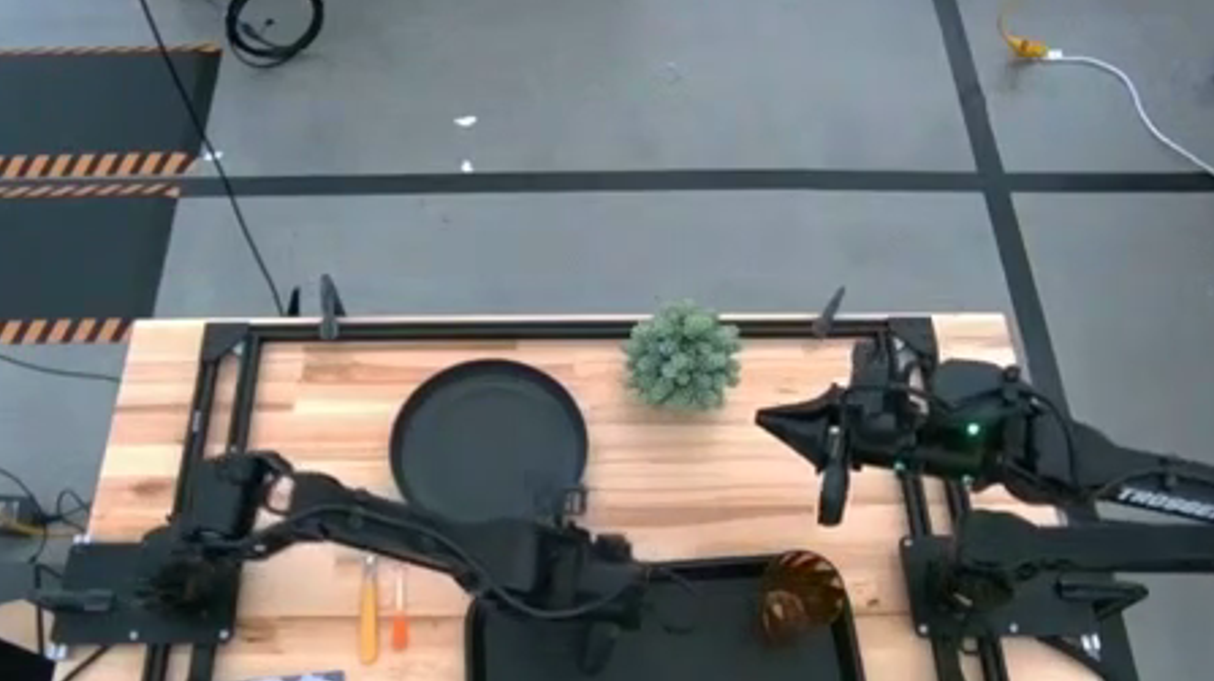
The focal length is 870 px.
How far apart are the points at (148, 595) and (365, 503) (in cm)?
35.3
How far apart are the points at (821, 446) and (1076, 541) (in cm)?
30.8
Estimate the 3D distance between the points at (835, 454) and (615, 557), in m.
0.238
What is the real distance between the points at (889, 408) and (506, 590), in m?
0.368
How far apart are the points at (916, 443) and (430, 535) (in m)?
0.435
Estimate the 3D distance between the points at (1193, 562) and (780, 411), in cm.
40.9
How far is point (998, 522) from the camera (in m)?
0.908
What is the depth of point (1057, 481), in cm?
72.9
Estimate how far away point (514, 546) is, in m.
0.753
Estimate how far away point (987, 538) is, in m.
0.906
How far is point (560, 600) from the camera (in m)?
0.776
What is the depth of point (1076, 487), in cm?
72.8
